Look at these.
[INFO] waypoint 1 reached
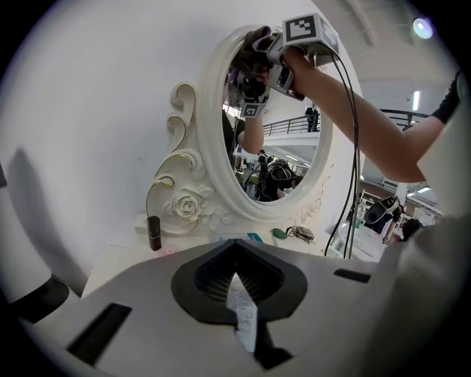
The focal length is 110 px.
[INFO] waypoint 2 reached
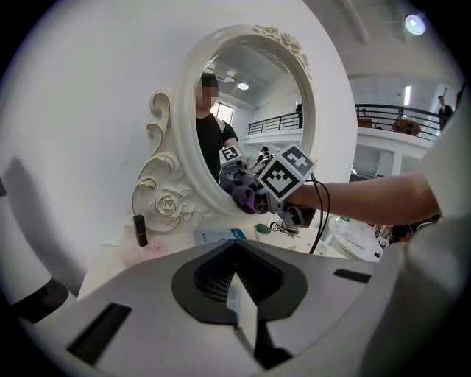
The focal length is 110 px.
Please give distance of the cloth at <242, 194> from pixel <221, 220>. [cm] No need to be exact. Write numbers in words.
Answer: Eleven centimetres.
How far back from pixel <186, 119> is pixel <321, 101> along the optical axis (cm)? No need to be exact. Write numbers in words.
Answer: Eighteen centimetres.
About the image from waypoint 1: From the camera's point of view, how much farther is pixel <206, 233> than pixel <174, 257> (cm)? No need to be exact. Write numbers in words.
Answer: Twenty centimetres.
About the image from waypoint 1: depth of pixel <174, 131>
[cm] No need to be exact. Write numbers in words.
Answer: Eighteen centimetres.
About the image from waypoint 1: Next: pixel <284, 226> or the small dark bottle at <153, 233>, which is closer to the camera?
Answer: The small dark bottle at <153, 233>.
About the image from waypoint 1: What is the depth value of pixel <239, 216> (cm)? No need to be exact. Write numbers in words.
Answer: Twenty-nine centimetres.
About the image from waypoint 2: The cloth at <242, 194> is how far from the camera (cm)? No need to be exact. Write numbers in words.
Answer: Twenty-eight centimetres.
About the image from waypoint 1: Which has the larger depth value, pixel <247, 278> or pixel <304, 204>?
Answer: Pixel <304, 204>.
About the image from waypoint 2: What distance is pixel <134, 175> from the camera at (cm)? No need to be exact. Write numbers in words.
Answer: Twenty centimetres.
